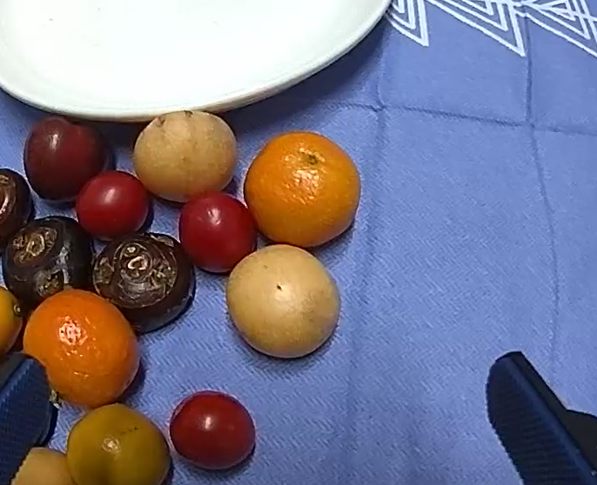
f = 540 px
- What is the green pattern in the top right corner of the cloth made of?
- The pattern there is white, not green, and it is made of nested triangular lines.
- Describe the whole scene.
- Several pieces of round produce in orange, red, pale yellow and dark brown are gathered on the left side of a blue cloth. Part of a pale dish shows at the top, and the dark tips of a gripper reach in from the lower left and lower right. The right side of the cloth is mostly empty.
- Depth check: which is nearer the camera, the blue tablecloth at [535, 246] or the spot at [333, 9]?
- Between the spot at [333, 9] and the blue tablecloth at [535, 246], the nearer to the camera turns out to be the blue tablecloth at [535, 246].
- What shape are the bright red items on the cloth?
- They are round, almost like small balls.
